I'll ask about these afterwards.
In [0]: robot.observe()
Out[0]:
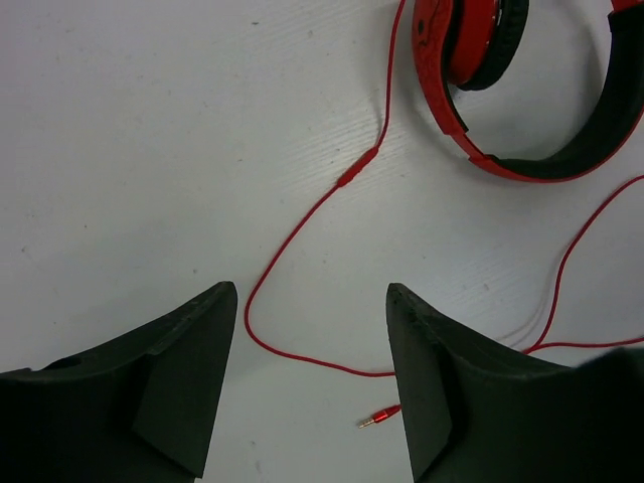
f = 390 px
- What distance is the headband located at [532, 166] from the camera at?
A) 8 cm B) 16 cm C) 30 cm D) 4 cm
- C
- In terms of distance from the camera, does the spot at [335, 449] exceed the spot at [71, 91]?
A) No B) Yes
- B
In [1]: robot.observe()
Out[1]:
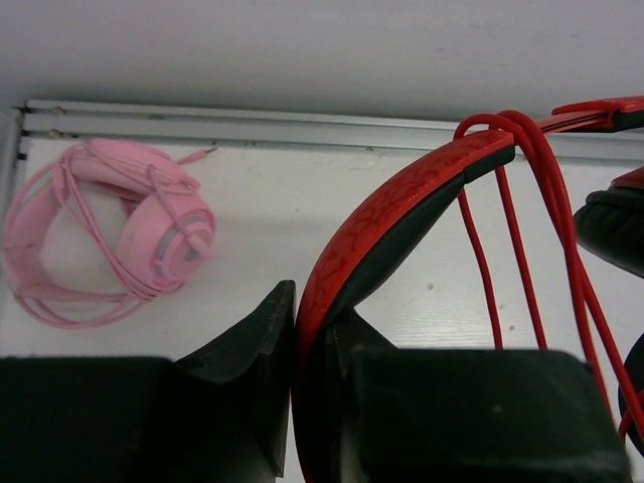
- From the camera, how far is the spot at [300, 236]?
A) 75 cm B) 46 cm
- B
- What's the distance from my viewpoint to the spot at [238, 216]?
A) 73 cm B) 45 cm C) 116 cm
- B
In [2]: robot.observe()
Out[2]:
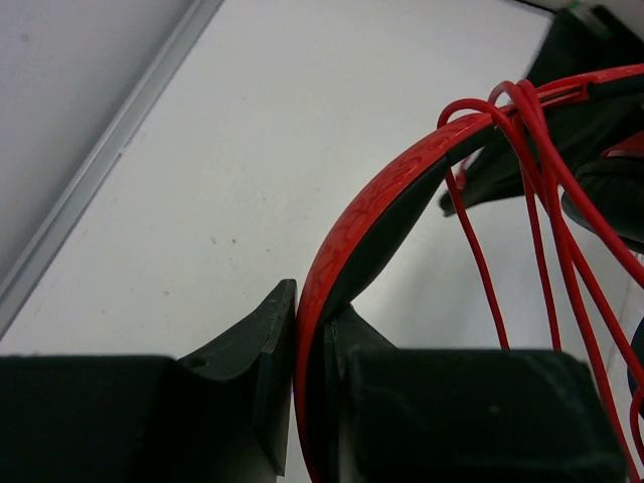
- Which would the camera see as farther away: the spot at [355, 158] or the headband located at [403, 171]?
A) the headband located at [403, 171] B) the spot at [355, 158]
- B
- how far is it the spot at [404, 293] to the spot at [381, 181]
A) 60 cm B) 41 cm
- B
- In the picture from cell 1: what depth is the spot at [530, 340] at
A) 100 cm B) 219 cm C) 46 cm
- C
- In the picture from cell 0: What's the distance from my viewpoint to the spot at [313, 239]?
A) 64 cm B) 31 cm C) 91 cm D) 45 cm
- B
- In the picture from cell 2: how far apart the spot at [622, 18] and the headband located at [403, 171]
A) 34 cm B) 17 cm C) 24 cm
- B
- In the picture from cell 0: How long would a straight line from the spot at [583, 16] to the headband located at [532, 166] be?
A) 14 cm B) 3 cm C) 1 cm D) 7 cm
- A
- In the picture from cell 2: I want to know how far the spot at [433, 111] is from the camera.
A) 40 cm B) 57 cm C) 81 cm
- B
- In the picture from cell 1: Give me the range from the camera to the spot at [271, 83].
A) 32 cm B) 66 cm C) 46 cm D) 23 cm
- C
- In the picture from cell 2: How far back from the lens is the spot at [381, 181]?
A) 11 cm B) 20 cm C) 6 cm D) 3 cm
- A
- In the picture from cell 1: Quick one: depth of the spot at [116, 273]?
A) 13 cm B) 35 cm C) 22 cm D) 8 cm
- B
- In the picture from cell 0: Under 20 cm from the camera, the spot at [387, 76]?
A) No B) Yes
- A
